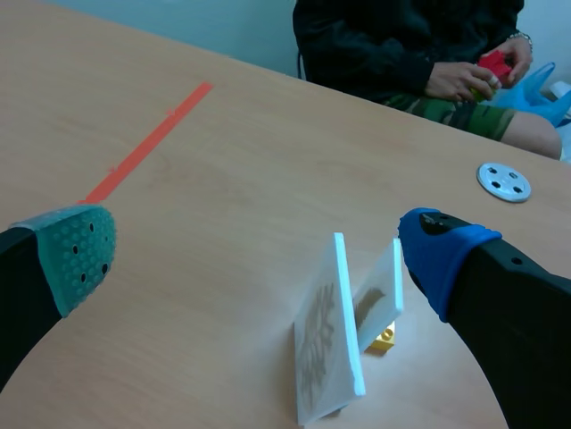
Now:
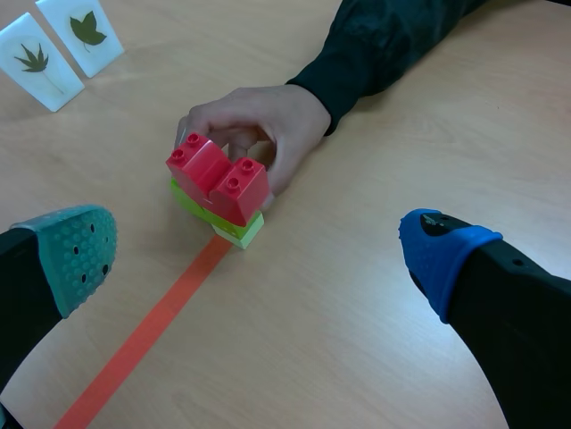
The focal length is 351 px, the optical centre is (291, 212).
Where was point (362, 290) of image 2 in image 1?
[134, 328]
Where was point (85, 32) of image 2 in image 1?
out of view
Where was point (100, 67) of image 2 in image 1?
out of view
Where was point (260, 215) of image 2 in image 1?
hidden
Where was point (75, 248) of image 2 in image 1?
on the gripper
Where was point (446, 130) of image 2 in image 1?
[224, 183]
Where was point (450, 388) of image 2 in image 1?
[204, 401]
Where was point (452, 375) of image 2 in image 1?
[207, 389]
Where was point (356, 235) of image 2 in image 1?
[134, 279]
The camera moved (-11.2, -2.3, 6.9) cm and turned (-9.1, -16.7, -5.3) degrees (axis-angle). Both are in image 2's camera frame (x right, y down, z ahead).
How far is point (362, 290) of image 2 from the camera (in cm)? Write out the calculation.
Same point in image 1: (134, 328)
Lens distortion: small
Without the rotation = (134, 328) rotated by (9.1, 16.7, 5.3) degrees = (242, 253)
Parallax in x = 242 − 362 = -120 px
Pixels from centre = 242 − 291 = -49 px
Depth = (focal length × move right − pixels from centre × move ahead) ÷ parallax = (351 × (-11.2) − (-49) × 6.9) ÷ (-120) = (-3931.2 − (-338.1)) ÷ (-120) = -3593.1 ÷ (-120) = 29.9 cm
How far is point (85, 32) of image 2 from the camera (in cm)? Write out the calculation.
Same point in image 1: out of view, so can't triangulate
Depth ≈ 40.6 cm
